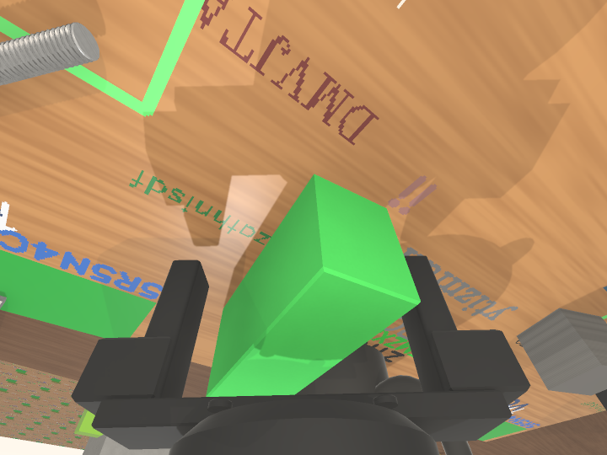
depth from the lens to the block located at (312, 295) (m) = 0.078
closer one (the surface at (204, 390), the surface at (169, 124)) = surface at (169, 124)
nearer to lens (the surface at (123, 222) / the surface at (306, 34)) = surface at (306, 34)
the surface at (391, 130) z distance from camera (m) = 0.093
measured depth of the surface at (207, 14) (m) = 0.072
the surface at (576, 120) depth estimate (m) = 0.092
